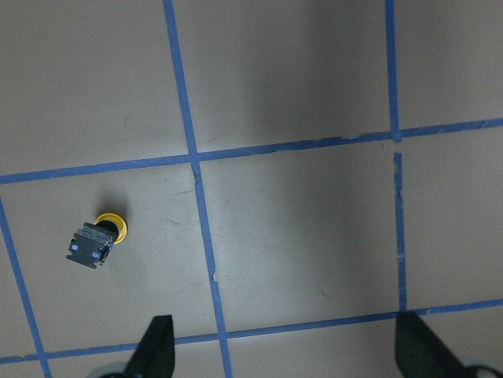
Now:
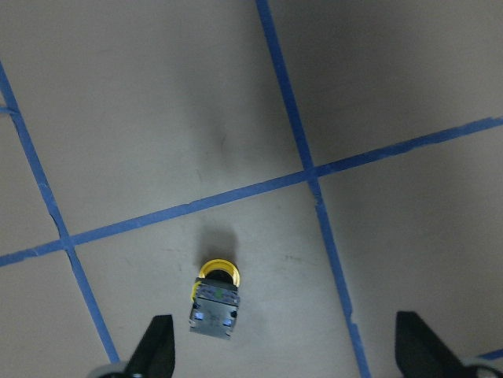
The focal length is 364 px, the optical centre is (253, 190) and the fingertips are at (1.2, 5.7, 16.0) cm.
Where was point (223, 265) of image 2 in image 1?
[114, 218]
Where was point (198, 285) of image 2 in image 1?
[82, 227]
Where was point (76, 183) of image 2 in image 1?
[4, 134]
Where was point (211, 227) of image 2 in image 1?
[109, 187]
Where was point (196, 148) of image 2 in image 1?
[104, 122]
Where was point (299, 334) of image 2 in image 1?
[169, 282]
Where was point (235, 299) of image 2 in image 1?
[107, 241]
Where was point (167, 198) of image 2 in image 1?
[76, 158]
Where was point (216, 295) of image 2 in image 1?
[92, 235]
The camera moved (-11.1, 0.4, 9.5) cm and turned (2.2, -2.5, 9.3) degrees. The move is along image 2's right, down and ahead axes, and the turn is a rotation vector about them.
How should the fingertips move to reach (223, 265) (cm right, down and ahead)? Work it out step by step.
In image 1: (114, 218)
Lens distortion: small
Corrected for the turn = (114, 218) rotated by (-2.2, 2.5, -9.3) degrees = (139, 252)
Parallax in x = 139 - 223 = -84 px
Pixels from centre = 139 - 253 = -114 px
Depth = (focal length * move right - pixels from centre * move ahead) / parallax = (364 * (-11.1) - (-114) * 9.5) / (-84) = (-4040.4 - (-1083)) / (-84) = -2957.4 / (-84) = 35.2 cm
Right of the camera = (x - centre x) * depth / focal length = (223 - 253) * 35.2 / 364 = -2.9 cm
Down from the camera = (y - centre y) * depth / focal length = (265 - 190) * 35.2 / 364 = 7.3 cm
Offset = (right, down, depth) - fingertips = (-2.9, 7.3, 35.2) - (1.2, 5.7, 16.0) = (-4.1, 1.6, 19.2) cm
If I closed now, would that point be between the fingertips? no
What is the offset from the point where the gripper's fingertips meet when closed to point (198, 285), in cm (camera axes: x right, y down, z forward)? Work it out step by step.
In image 1: (82, 227)
Lens distortion: small
Corrected for the turn = (82, 227) rotated by (-2.2, 2.5, -9.3) degrees = (109, 266)
Parallax in x = 109 - 198 = -89 px
Pixels from centre = 109 - 253 = -144 px
Depth = (focal length * move right - pixels from centre * move ahead) / parallax = (364 * (-11.1) - (-144) * 9.5) / (-89) = (-4040.4 - (-1368)) / (-89) = -2672.4 / (-89) = 30.0 cm
Right of the camera = (x - centre x) * depth / focal length = (198 - 253) * 30.0 / 364 = -4.5 cm
Down from the camera = (y - centre y) * depth / focal length = (285 - 190) * 30.0 / 364 = 7.8 cm
Offset = (right, down, depth) - fingertips = (-4.5, 7.8, 30.0) - (1.2, 5.7, 16.0) = (-5.7, 2.1, 14.0) cm
If I closed now, would that point be between the fingertips? no
